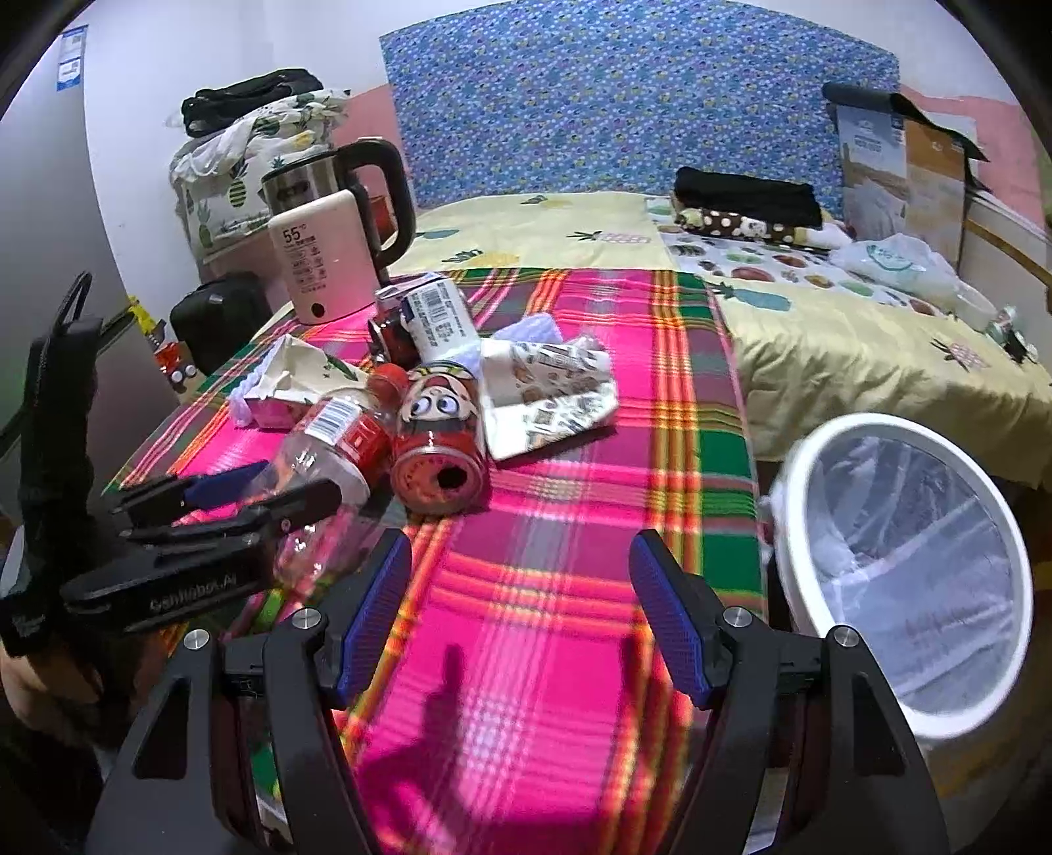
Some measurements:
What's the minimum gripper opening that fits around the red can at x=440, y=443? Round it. 5 centimeters
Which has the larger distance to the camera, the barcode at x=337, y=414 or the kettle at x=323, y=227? the kettle
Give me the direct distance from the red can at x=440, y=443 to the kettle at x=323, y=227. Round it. 38 centimeters
